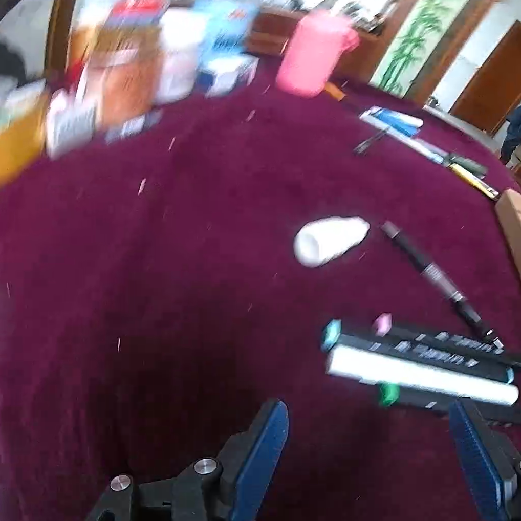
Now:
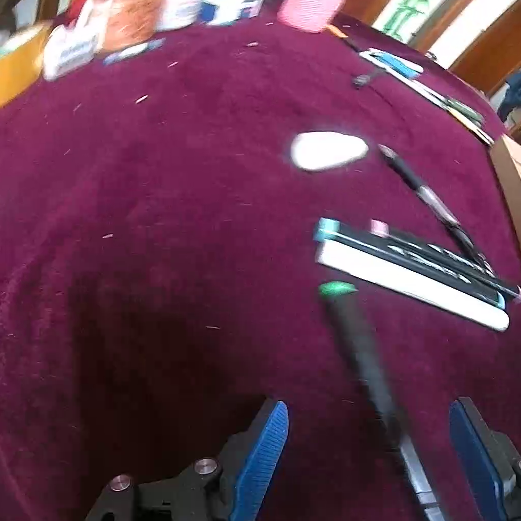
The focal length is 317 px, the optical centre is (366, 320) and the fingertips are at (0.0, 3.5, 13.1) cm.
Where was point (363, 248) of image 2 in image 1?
[371, 350]
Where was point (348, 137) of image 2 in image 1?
[350, 220]
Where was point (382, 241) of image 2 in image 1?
[387, 339]
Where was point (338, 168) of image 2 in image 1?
[341, 258]
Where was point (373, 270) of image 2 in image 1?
[381, 371]
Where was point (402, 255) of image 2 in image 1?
[408, 351]
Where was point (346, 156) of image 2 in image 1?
[348, 244]
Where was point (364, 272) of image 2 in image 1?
[372, 375]
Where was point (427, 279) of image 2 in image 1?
[435, 370]
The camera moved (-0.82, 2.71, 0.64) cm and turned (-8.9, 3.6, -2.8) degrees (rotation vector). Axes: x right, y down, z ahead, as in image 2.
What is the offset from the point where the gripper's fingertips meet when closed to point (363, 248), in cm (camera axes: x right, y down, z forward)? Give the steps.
Same point in image 1: (371, 350)
Lens distortion: small
Corrected for the turn = (371, 350) rotated by (8.9, -3.6, 2.8) degrees = (351, 300)
Parallax in y = 300 - 248 = 52 px
Pixels from centre = 300 - 320 = -20 px
Depth = (focal length * move down - pixels from centre * move ahead) / parallax = (317 * 2.71 - (-20) * 0.64) / 52 = (859.07 - (-12.8)) / 52 = 871.87 / 52 = 16.8 cm
Right of the camera = (x - centre x) * depth / focal length = (363 - 366) * 16.8 / 317 = -0.2 cm
Down from the camera = (y - centre y) * depth / focal length = (248 - 320) * 16.8 / 317 = -3.8 cm
Offset = (right, down, depth) - fingertips = (-0.2, -3.8, 16.8) - (0.0, 3.5, 13.1) = (-0.2, -7.3, 3.7) cm
If I closed now, would that point be between the fingertips? no
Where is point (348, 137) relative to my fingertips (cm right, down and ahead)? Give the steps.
Same point in image 1: (350, 220)
Lens distortion: too large to triangulate
Depth by eye ~ 20.2 cm
Right of the camera ~ -1.3 cm
Down from the camera ~ -13.3 cm
Offset = (right, down, depth) - fingertips = (-1.3, -13.3, 20.2) - (0.0, 3.5, 13.1) = (-1.3, -16.8, 7.1) cm
If I closed now, would that point be between the fingertips? no
